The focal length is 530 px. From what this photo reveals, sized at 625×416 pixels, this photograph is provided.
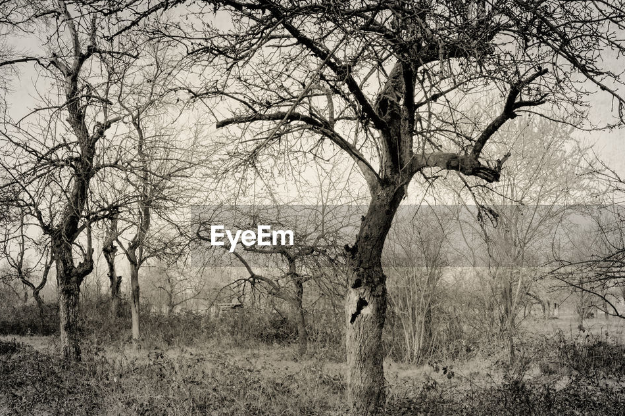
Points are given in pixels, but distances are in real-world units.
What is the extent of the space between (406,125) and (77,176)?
5.48 meters

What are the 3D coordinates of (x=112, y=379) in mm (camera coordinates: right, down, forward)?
(-3438, 2958, 9036)

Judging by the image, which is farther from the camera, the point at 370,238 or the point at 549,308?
the point at 549,308

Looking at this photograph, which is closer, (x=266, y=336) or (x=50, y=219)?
(x=50, y=219)

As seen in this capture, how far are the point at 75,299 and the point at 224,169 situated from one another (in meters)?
6.93

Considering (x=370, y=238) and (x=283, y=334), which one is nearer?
(x=370, y=238)

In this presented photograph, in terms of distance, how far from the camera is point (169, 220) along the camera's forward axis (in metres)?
8.71

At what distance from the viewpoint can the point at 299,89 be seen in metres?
6.91

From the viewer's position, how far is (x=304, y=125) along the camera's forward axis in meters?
7.27

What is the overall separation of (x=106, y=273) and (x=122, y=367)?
1571 centimetres

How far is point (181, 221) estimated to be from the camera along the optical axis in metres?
11.9

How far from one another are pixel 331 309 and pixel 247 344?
2.95 meters

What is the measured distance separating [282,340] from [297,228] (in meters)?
4.16

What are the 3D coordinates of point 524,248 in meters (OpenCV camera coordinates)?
(5.60, 1.06, 13.95)

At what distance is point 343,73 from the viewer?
5.19 metres

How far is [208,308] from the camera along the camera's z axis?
16.0 m

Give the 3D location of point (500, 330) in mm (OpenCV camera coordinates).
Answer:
(5211, 3385, 14485)

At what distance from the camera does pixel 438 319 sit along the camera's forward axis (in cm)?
1557

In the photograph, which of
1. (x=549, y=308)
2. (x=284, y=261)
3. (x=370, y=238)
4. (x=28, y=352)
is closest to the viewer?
(x=370, y=238)

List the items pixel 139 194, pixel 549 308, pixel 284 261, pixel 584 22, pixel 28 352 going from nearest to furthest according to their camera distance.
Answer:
pixel 584 22, pixel 139 194, pixel 28 352, pixel 284 261, pixel 549 308

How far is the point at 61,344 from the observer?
35.0ft

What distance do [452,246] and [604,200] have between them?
449 cm

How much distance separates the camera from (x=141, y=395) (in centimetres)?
805
